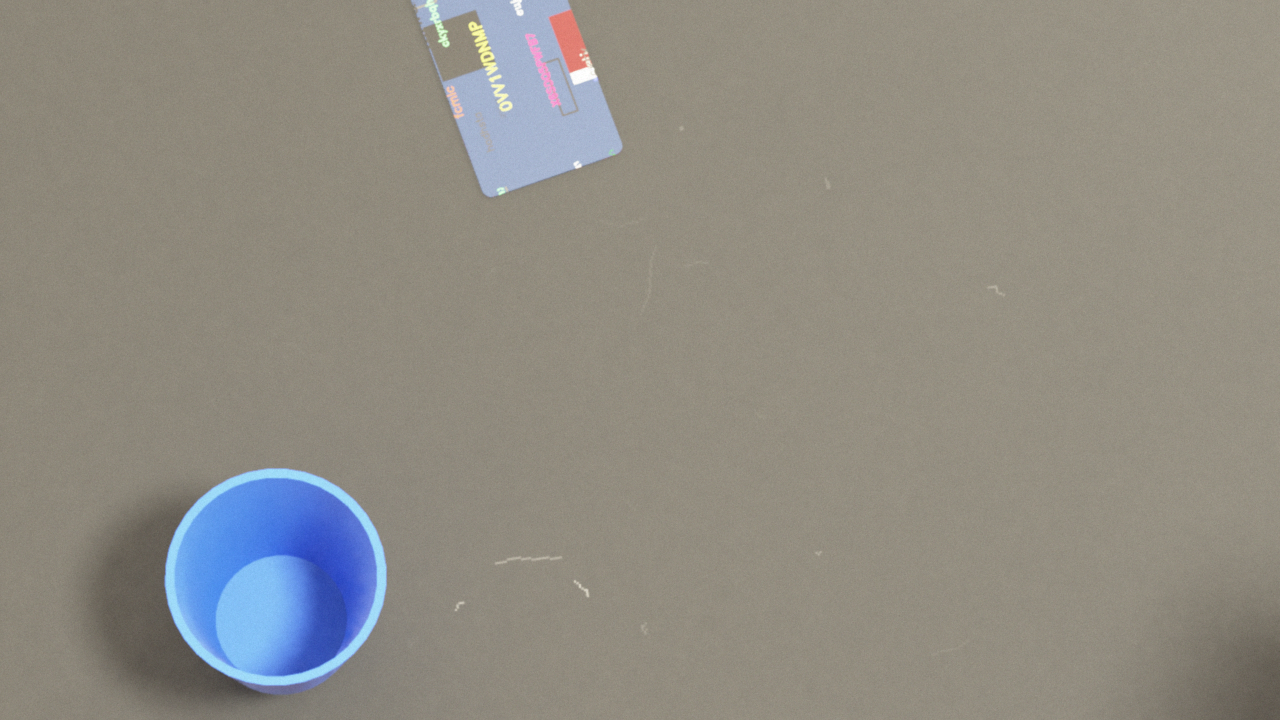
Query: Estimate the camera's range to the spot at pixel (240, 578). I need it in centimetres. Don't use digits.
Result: One hundred ninety-one centimetres.
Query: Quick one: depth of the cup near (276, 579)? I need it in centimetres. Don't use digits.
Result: One hundred ninety-one centimetres.
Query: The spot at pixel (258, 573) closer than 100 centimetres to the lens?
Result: No.
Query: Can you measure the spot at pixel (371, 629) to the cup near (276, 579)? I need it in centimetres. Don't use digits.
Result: Nine centimetres.
